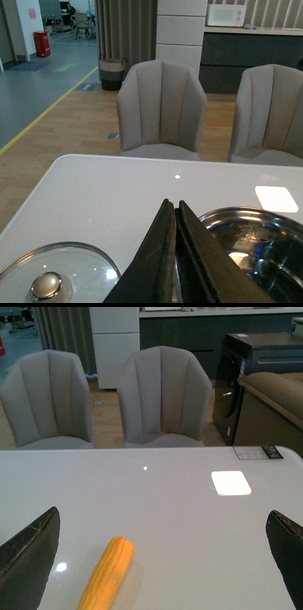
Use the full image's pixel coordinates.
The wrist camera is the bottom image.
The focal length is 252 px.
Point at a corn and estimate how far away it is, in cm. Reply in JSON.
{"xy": [107, 575], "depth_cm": 38.8}
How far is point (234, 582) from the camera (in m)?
0.43
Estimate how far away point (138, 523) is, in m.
0.56
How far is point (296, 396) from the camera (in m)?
1.29
